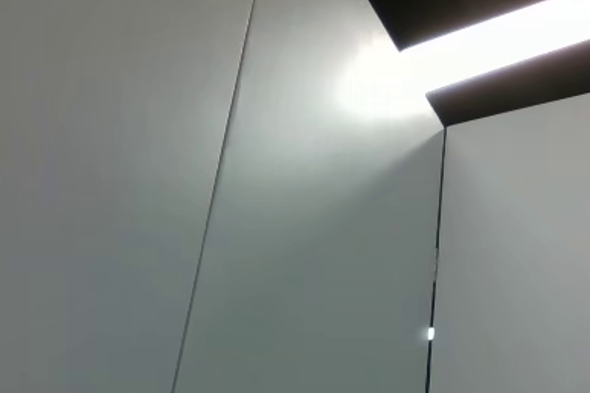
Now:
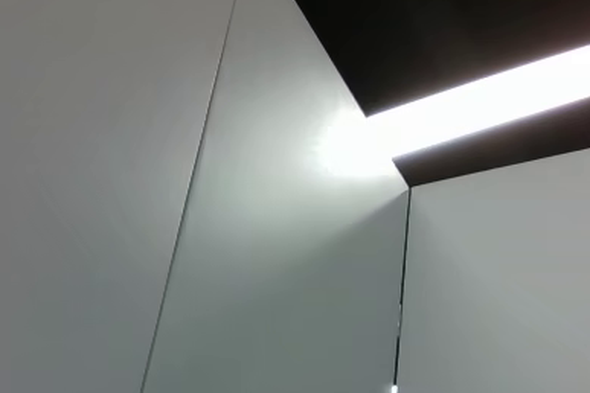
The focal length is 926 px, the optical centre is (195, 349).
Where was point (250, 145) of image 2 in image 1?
[285, 87]
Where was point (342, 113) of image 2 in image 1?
[373, 48]
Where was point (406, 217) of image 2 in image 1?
[441, 158]
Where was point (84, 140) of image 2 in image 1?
[119, 88]
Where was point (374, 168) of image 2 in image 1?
[408, 106]
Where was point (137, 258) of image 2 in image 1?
[174, 209]
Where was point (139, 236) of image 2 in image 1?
[175, 186]
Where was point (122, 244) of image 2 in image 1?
[159, 195]
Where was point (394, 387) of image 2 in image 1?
[430, 329]
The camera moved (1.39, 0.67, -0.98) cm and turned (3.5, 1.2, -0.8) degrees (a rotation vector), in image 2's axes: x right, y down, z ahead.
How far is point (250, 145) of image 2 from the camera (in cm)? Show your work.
Match in image 1: (285, 87)
Lens distortion: small
With the camera's turn undone = (285, 87) rotated by (-3.5, -1.2, 0.8) degrees = (267, 149)
Parallax in x = 267 - 250 = 17 px
Pixels from centre = 267 - 195 = 72 px
Depth = (focal length * move right - pixels from centre * move ahead) / parallax = (926 * 1.39 - 72 * (-0.98)) / 17 = (1287.14 - (-70.56)) / 17 = 1357.7 / 17 = 79.9 cm
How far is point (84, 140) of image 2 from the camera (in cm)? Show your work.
Match in image 1: (119, 88)
Lens distortion: small
With the camera's turn undone = (119, 88) rotated by (-3.5, -1.2, 0.8) degrees = (104, 147)
Parallax in x = 104 - 84 = 20 px
Pixels from centre = 104 - 195 = -91 px
Depth = (focal length * move right - pixels from centre * move ahead) / parallax = (926 * 1.39 - (-91) * (-0.98)) / 20 = (1287.14 - 89.18) / 20 = 1197.96 / 20 = 59.9 cm
